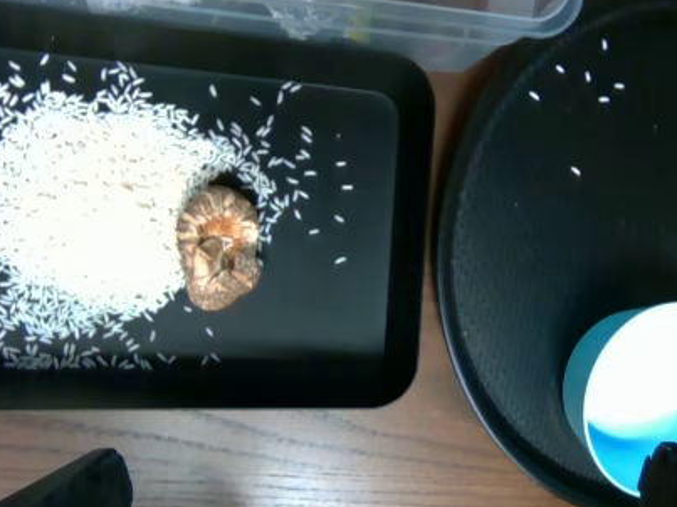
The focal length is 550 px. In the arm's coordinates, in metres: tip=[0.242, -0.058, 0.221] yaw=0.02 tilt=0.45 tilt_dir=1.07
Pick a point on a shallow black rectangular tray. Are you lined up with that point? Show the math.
Shallow black rectangular tray: pixel (318, 338)
Spot straight below the gripper: (294, 313)
Offset right in the image ≈ 0.015 m
Offset up in the image ≈ -0.015 m
Image right, in the arm's axes = (cos(yaw), sin(yaw)) = (cos(0.02), sin(0.02)) = (1.000, 0.020)
Image up, in the arm's axes = (-sin(yaw), cos(yaw)) = (-0.020, 1.000)
Move = offset right × image right + offset up × image up = 0.015 × (1.000, 0.020) + (-0.015) × (-0.020, 1.000) = (0.015, -0.015) m
New position = tip + move = (0.242, -0.058) + (0.015, -0.015) = (0.257, -0.073) m
Distance to move = √(0.015² + (-0.015)²) = 0.021 m
Lined up (within 0.02 m)? 0.021 ≥ 0.02, so no
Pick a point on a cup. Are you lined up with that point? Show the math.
Cup: pixel (661, 375)
Spot straight below the gripper: (294, 313)
Offset right in the image ≈ 0.240 m
Offset up in the image ≈ -0.045 m
Image right, in the arm's axes = (cos(yaw), sin(yaw)) = (cos(0.02), sin(0.02)) = (1.000, 0.020)
Image up, in the arm's axes = (-sin(yaw), cos(yaw)) = (-0.020, 1.000)
Move = offset right × image right + offset up × image up = 0.240 × (1.000, 0.020) + (-0.045) × (-0.020, 1.000) = (0.241, -0.040) m
New position = tip + move = (0.242, -0.058) + (0.241, -0.040) = (0.483, -0.098) m
Distance to move = √(0.241² + (-0.040)²) = 0.244 m
Lined up (within 0.02 m)? 0.244 ≥ 0.02, so no
